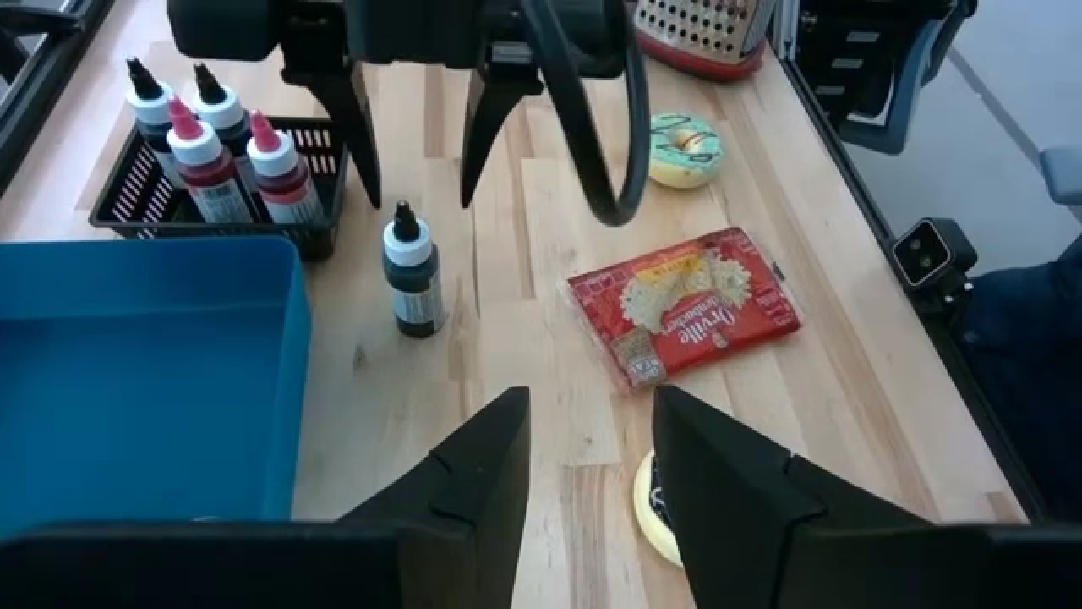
- Relative to the camera, what is the 3D location of the grater? Give three values in centimetres along the axes x right, y down, z forward.
= (16.1, -28.5, 56.5)
- Write the position of the donut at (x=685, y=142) relative to the camera as x, y, z, in centimetres, using the axes x right, y down, z forward.
= (12.7, -15.1, 49.6)
- Relative to the camera, where is the small dark bottle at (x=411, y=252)? Axes are x right, y down, z forward; units are centimetres.
= (-7.8, -3.3, 31.8)
